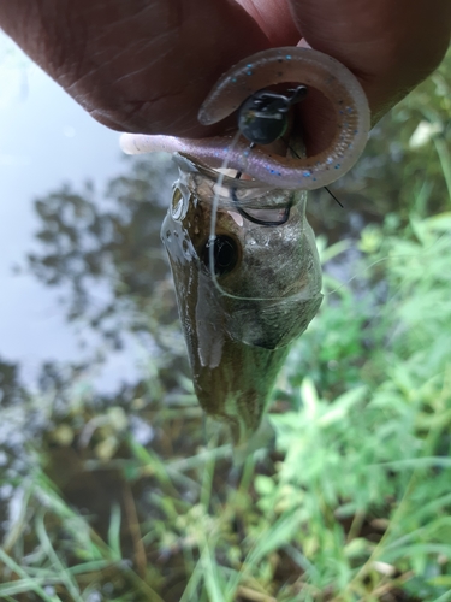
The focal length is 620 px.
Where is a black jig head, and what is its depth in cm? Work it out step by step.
Pixel: (267, 114)
Endpoints: (243, 134), (304, 86)
Size in pixels = √((304 - 243)² + (134 - 86)²) = 78 px
Real size ≈ 1.4 cm
Depth = focal length × real size / size in pixels = 620 × 1.4 / 78 = 11.1 cm
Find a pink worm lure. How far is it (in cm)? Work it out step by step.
Pixel: (257, 158)
Endpoints: (123, 143), (368, 107)
Size in pixels = √((368 - 123)² + (143 - 107)²) = 248 px
Real size ≈ 4.6 cm
Depth = focal length × real size / size in pixels = 620 × 4.6 / 248 = 11.5 cm
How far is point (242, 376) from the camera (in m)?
0.17
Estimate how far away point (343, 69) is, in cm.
11.1
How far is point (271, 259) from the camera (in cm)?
13.4
